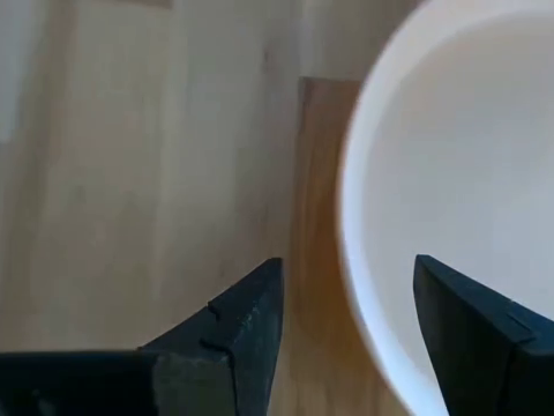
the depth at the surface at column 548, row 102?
14.1 centimetres

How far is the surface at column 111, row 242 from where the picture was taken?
12.7 centimetres

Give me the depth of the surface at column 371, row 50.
13.9 centimetres

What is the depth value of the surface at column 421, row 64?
13.9 centimetres

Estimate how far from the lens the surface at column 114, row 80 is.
13.2 centimetres

